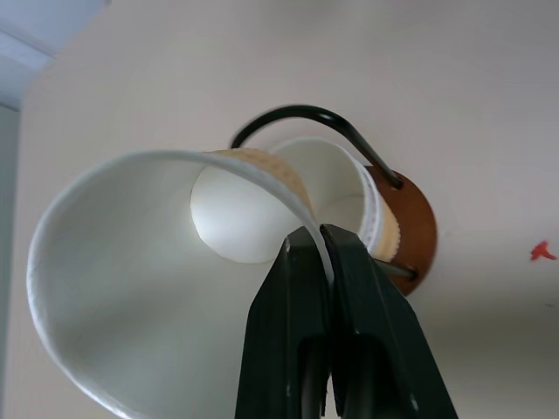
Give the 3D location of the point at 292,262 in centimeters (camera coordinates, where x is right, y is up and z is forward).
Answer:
(0.3, -1.0, 7.1)

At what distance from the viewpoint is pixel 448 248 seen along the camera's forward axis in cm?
22.8

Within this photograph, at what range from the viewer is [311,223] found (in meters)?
0.076

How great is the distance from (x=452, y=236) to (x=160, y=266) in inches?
7.46

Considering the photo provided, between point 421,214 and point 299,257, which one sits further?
point 421,214

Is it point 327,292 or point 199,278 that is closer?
point 327,292

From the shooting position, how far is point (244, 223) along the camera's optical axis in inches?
5.68

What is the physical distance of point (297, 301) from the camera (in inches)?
2.49

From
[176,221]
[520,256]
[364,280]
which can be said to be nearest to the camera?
[364,280]

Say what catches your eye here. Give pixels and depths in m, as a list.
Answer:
- held paper cup [165, 262]: 0.126 m

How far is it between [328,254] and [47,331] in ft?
0.206

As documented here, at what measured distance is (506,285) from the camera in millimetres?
208

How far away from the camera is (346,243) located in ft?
0.242

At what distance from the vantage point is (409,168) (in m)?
0.249

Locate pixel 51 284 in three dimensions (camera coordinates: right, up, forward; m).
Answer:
(-0.050, -0.016, 0.074)

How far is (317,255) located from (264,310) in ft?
0.055

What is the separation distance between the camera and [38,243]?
0.230 ft

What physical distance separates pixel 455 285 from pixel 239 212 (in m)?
0.160
